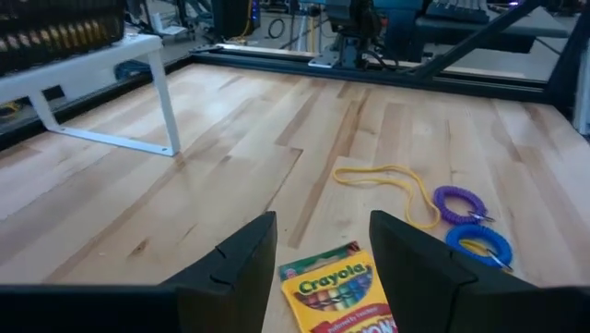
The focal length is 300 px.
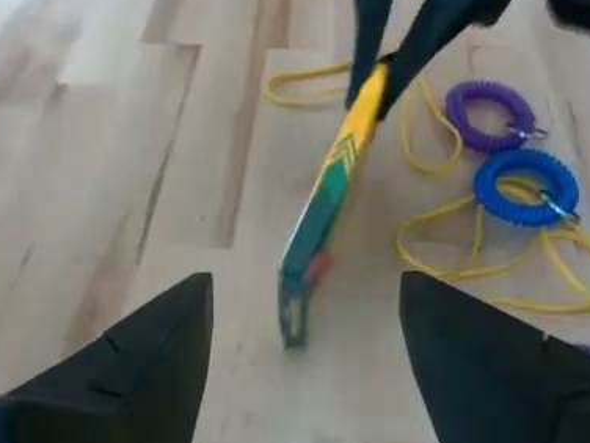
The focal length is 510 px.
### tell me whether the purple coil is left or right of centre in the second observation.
Right.

